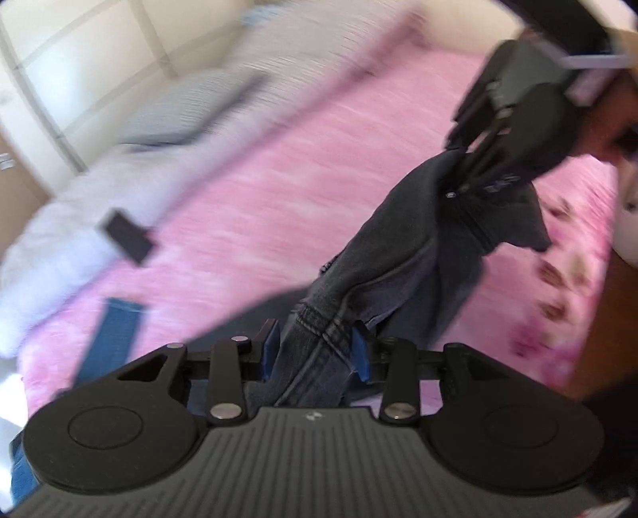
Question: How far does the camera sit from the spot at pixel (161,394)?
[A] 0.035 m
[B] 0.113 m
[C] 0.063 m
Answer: C

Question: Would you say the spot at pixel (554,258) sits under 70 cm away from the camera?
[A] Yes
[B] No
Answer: A

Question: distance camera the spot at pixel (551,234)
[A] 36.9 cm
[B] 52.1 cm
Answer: A

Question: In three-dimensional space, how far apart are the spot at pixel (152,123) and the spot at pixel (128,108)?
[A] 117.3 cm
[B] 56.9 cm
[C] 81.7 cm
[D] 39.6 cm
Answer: A

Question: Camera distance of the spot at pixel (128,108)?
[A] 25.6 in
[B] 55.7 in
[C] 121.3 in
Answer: B

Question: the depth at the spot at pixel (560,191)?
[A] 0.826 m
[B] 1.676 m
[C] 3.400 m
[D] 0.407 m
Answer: D

